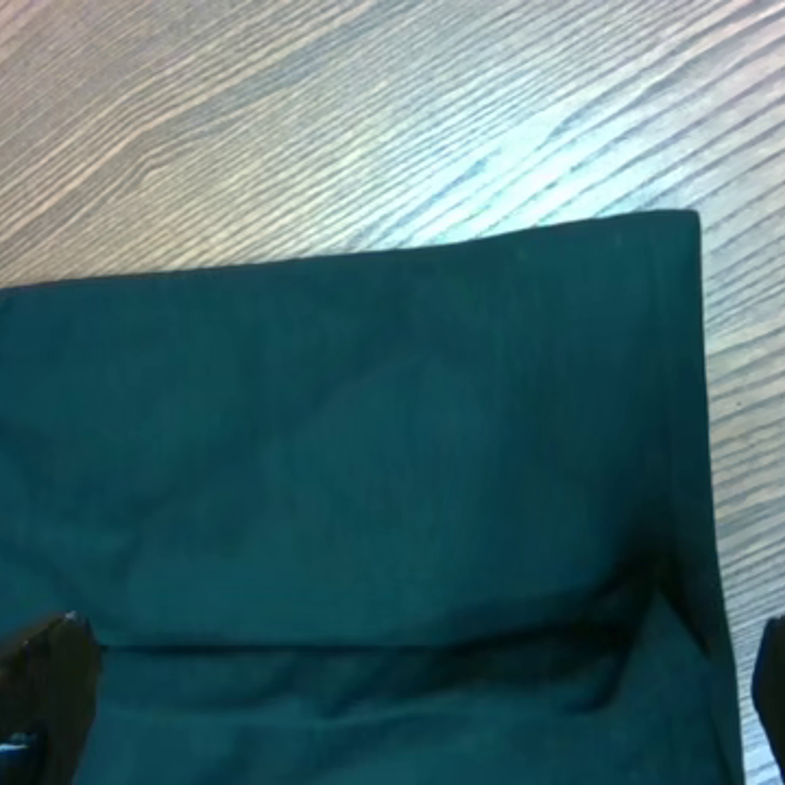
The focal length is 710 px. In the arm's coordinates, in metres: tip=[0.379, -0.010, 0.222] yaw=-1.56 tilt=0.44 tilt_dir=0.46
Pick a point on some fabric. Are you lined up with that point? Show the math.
Fabric: at (336, 467)
Going straight down, the gripper lands at: (531, 451)
Gap right in the picture ≈ -0.092 m
Gap up in the picture ≈ -0.010 m
Picture right, in the arm's axes = (cos(yaw), sin(yaw)) = (cos(-1.56), sin(-1.56)) = (0.011, -1.000)
Picture up, in the arm's axes = (-sin(yaw), cos(yaw)) = (1.000, 0.011)
Move = gap right · picture right + gap up · picture up = -0.092 · (0.011, -1.000) + (-0.010) · (1.000, 0.011) = (-0.011, 0.092) m
New position = tip + move = (0.379, -0.010) + (-0.011, 0.092) = (0.368, 0.082) m
Distance to move = √((-0.011)² + 0.092²) = 0.093 m
Lined up (within 0.02 m)? 0.093 ≥ 0.02, so no
